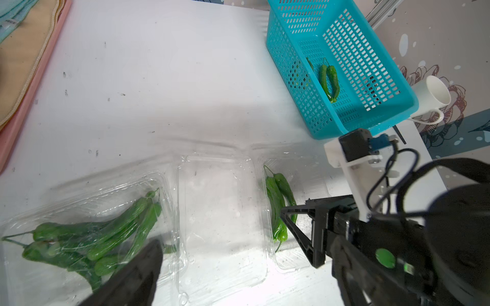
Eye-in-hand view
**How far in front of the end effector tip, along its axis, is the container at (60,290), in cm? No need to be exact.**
Something like 6 centimeters.

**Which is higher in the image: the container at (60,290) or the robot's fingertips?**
In the image, the robot's fingertips appear higher than the container at (60,290).

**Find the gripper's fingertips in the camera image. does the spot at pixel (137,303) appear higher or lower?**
The spot at pixel (137,303) is lower in the camera image.

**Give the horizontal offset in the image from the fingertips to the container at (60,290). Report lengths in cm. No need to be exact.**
Should be 24 centimeters left.

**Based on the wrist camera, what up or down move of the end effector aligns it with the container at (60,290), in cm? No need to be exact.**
About 16 centimeters down.

